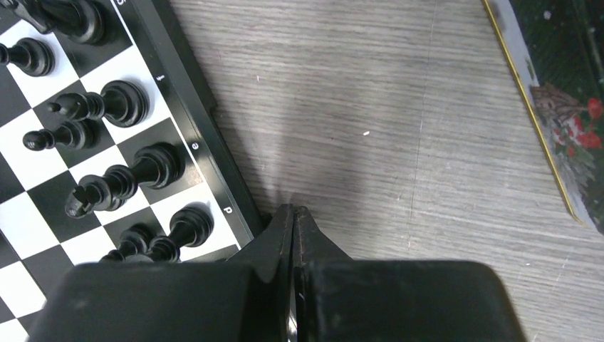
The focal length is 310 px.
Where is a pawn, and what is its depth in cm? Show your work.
Location: (30, 55)
Opposite edges: (21, 70), (33, 39)
Size in pixels = √((33 − 21)² + (70 − 39)²) = 33 px
True size ≈ 1.4 cm
Distance from the camera = focal length × true size / size in pixels = 310 × 1.4 / 33 = 13.2 cm
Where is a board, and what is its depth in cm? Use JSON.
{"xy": [141, 55], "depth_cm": 12.7}
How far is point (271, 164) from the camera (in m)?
0.145
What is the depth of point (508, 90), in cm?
11.9
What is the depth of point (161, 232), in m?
0.148
